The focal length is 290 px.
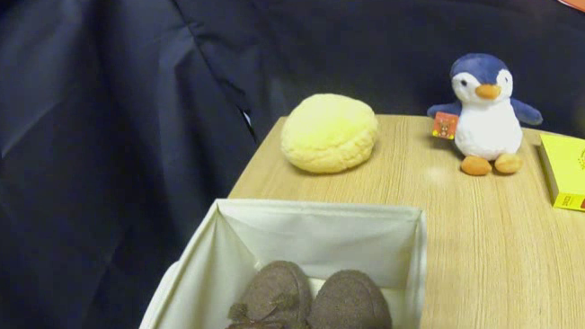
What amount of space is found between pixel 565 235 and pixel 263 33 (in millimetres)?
861

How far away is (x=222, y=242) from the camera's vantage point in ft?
0.915

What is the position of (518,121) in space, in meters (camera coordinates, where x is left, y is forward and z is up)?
(-0.355, 0.381, 0.109)

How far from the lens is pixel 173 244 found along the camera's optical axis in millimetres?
809

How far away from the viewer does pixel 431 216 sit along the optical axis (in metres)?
0.387

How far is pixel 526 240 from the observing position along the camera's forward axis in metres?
0.304

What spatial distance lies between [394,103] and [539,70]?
0.383 m

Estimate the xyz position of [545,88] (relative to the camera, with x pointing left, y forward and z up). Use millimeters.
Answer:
(-536, 464, 251)

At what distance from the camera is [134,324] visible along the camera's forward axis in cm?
57.7

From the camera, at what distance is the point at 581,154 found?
343 mm

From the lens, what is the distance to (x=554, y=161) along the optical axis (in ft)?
1.171

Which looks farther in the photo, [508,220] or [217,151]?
[217,151]

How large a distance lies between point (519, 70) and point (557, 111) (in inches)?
5.74

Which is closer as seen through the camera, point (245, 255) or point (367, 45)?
point (245, 255)

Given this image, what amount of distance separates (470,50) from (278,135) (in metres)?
0.488

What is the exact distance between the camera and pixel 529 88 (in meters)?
0.492

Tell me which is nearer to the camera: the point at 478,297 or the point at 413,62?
the point at 478,297
